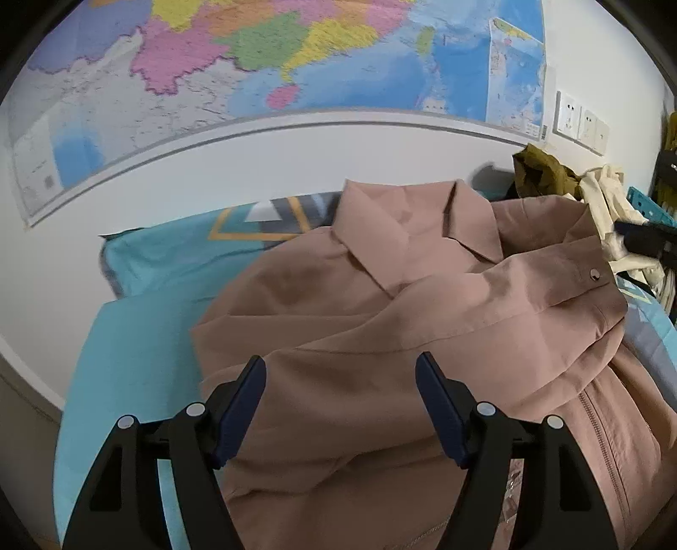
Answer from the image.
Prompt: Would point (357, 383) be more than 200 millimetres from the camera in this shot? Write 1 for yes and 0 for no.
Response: 0

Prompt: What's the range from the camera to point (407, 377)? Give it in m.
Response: approx. 0.144 metres

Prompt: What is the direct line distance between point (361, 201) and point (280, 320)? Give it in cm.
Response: approx. 15.6 centimetres

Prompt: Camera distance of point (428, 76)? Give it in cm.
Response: approx. 22.9 centimetres

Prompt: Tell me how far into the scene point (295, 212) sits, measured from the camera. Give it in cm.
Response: approx. 32.0 centimetres

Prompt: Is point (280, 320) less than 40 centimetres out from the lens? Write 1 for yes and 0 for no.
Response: 1

